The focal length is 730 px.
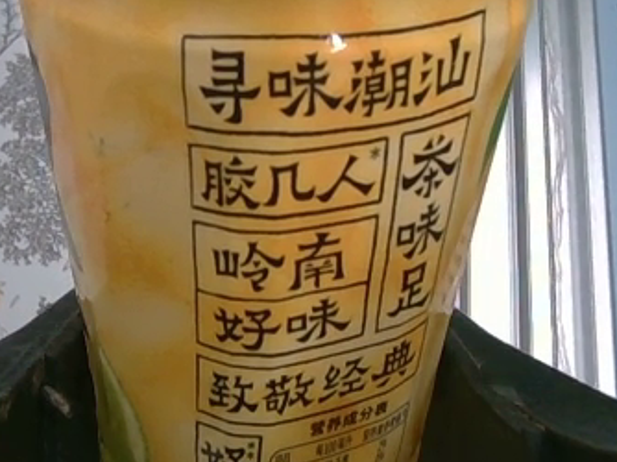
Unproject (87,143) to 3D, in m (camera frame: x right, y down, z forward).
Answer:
(-0.023, -0.009, 0.074)

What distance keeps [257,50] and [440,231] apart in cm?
3.1

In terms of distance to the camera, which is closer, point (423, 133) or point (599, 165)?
point (423, 133)

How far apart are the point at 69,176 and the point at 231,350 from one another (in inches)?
1.06

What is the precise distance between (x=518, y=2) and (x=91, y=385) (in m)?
0.08

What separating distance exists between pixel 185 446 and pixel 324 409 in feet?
0.06

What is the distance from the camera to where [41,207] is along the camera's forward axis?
0.37 meters

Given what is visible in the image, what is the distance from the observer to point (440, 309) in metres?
0.09

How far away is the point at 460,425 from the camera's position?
0.333 ft

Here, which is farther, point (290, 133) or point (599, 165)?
point (599, 165)

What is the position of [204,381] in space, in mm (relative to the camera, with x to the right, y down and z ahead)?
(-12, 17, 83)

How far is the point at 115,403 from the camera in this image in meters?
0.10

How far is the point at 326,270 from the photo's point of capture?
0.247 feet

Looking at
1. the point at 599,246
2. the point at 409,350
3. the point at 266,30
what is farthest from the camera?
the point at 599,246

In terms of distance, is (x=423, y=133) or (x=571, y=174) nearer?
(x=423, y=133)

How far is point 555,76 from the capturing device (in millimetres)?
393

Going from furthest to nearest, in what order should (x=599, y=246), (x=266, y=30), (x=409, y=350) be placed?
(x=599, y=246) > (x=409, y=350) > (x=266, y=30)

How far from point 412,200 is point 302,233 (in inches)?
0.48

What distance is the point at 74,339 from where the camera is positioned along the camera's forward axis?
0.10 meters

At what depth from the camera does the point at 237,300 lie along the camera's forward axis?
76 mm

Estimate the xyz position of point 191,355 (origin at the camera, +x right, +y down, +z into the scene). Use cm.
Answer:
(-1.3, 1.4, 8.2)

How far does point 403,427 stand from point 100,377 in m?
0.04

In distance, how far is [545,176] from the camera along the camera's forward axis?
0.38 meters
